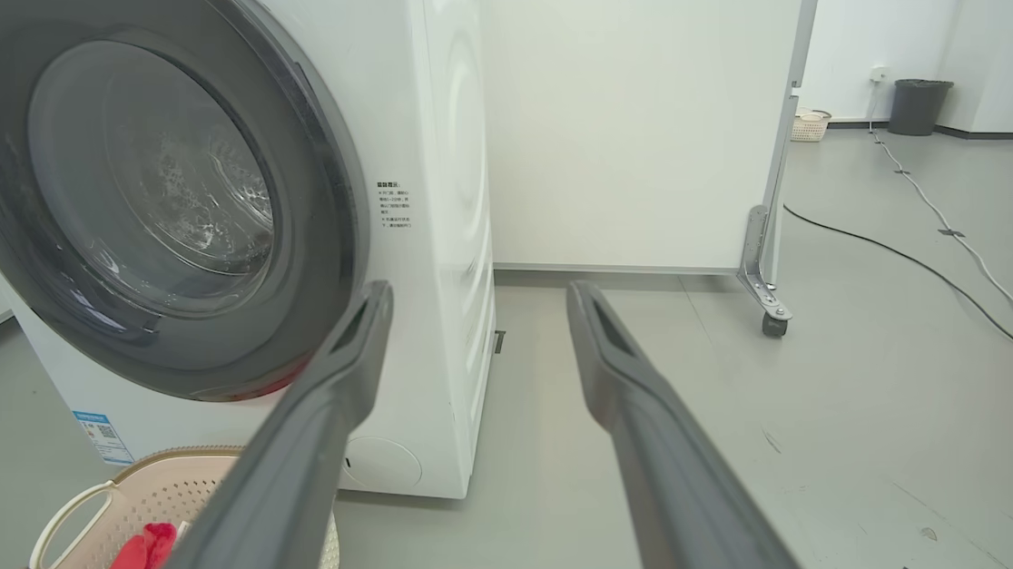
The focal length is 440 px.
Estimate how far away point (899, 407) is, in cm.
68.9
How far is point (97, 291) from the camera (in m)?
0.490
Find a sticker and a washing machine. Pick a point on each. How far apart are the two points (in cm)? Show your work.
Sticker: at (391, 196), depth ≈ 41.3 cm
Washing machine: at (193, 92), depth ≈ 37.3 cm
Gap in the image plane ≈ 18.3 cm
Depth gap = 41.3 − 37.3 = 4.0 cm
Straight-line distance = √(gap in the image plane² + depth gap²) = √(18.3² + 4.0²) = 18.7 cm
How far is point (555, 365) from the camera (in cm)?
87.7
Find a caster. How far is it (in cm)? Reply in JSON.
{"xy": [774, 328], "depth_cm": 87.6}
